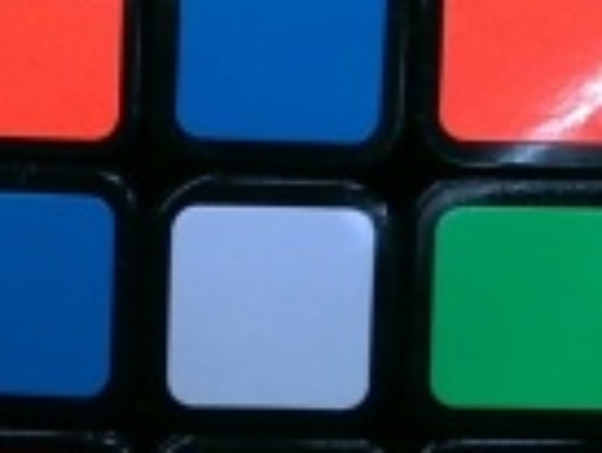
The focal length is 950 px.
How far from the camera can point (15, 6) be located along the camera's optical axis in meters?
0.072

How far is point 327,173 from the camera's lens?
7.7 cm

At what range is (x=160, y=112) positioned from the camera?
74 mm

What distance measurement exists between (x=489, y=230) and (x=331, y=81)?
1.7 cm

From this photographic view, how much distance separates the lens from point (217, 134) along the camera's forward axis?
0.075 meters

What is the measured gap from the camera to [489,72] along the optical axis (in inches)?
3.08

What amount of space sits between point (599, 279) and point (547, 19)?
2.1 cm

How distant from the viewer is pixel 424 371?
0.079 m

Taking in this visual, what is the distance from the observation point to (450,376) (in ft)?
0.260

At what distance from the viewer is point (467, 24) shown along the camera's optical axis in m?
0.077

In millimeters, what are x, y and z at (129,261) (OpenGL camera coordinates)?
(-14, -3, -74)

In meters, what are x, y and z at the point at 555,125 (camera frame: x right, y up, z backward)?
(0.019, 0.008, -0.080)

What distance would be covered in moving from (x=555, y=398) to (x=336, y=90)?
0.099ft

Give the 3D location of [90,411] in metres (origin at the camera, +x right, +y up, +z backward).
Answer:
(-0.017, -0.015, -0.075)

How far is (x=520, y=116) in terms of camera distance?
0.259 feet
